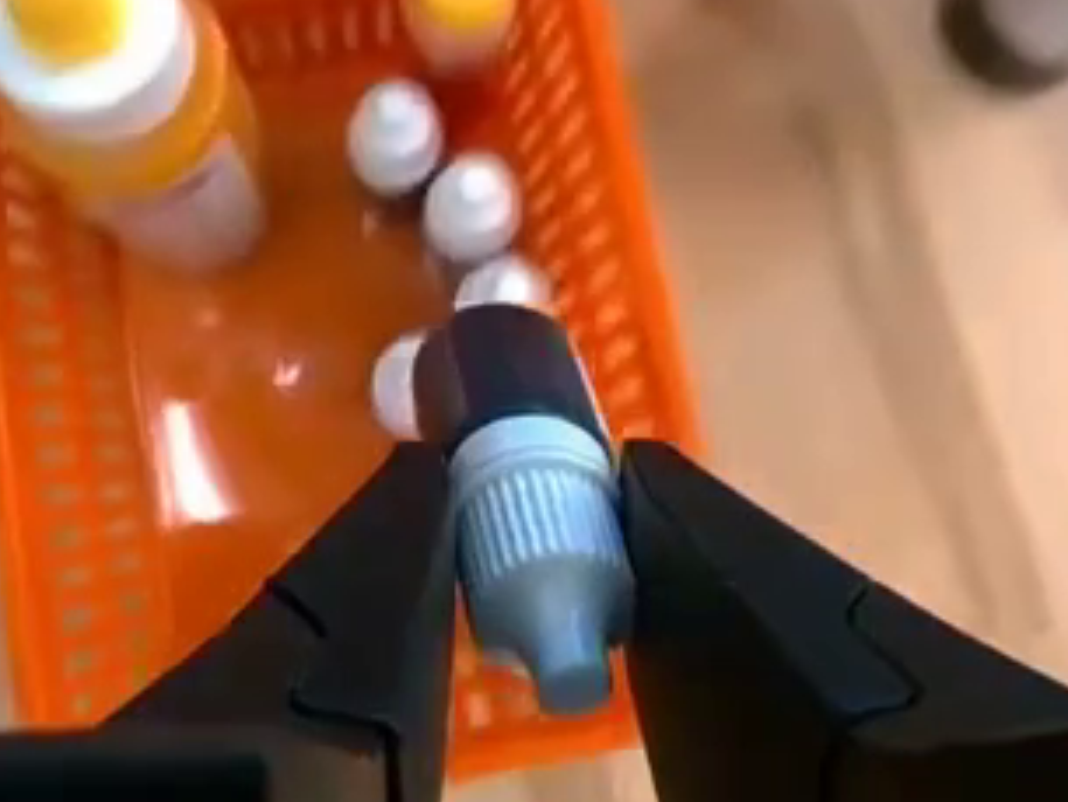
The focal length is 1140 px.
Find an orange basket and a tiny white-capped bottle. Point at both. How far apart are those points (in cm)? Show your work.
Orange basket: at (131, 572), depth ≈ 21.4 cm
Tiny white-capped bottle: at (474, 190), depth ≈ 20.0 cm
Offset across the image ≈ 9.5 cm
Depth offset = 21.4 - 20.0 = 1.4 cm
Straight-line distance = sqrt(offset across the image^2 + depth offset^2) = sqrt(9.5^2 + 1.4^2) = 9.6 cm
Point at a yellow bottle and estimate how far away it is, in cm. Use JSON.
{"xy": [99, 47], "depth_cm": 14.4}
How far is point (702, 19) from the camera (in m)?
0.257
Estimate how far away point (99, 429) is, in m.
0.213
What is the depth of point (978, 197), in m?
0.253
